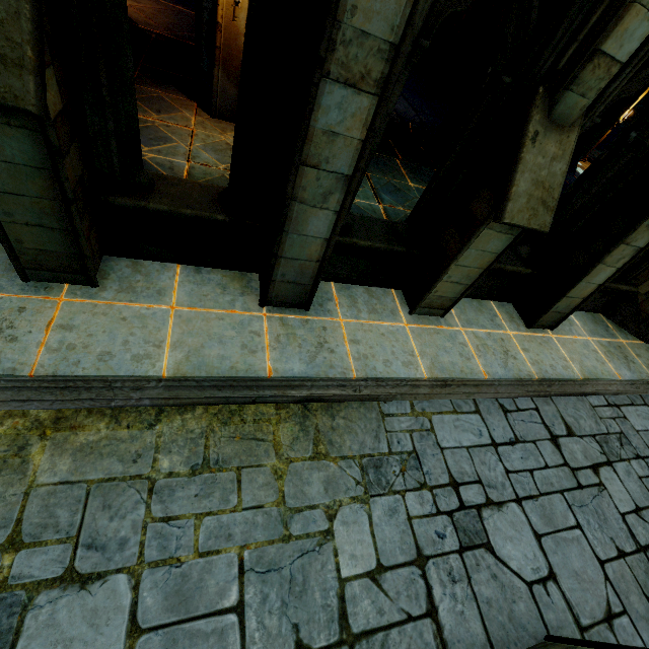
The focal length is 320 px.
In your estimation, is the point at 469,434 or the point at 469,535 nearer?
the point at 469,535

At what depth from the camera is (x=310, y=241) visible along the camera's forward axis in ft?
12.6

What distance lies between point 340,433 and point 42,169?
3.88 m

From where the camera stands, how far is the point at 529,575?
3.69 metres

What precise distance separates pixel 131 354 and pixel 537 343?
21.4 feet

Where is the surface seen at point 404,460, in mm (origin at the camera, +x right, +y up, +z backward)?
(993, -1701, -4047)

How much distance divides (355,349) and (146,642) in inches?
134

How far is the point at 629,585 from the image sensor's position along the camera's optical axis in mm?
4000

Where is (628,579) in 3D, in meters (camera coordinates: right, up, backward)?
(3.79, -3.18, -4.05)

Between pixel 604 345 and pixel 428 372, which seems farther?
pixel 604 345

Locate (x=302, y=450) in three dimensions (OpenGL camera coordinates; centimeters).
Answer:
(-25, -144, -371)

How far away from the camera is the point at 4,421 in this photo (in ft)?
9.82

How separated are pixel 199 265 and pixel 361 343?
2505 millimetres

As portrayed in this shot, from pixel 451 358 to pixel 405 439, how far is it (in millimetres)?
1545

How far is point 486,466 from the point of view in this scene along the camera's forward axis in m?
4.37

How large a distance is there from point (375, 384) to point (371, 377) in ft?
0.50

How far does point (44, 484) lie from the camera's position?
2.83 meters

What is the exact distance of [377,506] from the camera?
3.61 meters

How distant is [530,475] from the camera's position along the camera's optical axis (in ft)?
14.9

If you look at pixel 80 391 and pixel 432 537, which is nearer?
pixel 80 391

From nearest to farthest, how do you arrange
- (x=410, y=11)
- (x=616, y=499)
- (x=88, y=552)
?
(x=410, y=11) → (x=88, y=552) → (x=616, y=499)

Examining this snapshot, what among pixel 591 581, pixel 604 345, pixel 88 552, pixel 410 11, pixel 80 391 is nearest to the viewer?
pixel 410 11

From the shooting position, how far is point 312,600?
2934 millimetres
